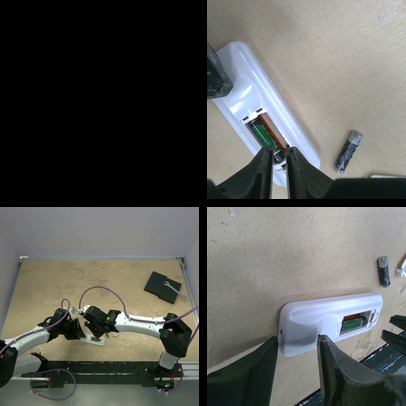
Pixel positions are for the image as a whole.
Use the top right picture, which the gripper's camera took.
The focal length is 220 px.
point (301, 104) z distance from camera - 0.197 metres.
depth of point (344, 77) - 0.192 metres.
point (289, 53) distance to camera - 0.184 metres.
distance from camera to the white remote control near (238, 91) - 0.170 metres.
